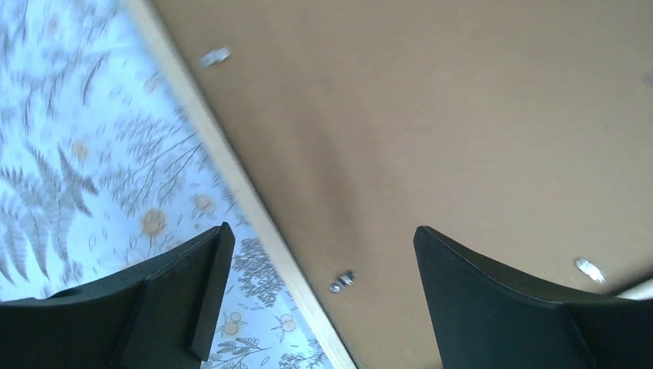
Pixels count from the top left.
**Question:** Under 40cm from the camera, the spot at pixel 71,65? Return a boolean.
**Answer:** True

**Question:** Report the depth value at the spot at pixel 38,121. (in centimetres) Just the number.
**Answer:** 25.9

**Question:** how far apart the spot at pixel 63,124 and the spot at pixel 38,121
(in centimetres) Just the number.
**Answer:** 2.1

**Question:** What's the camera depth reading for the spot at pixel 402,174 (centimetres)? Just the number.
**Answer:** 24.1

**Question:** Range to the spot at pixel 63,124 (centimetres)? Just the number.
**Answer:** 25.8

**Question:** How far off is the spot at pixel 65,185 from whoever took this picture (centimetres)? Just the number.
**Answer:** 26.3

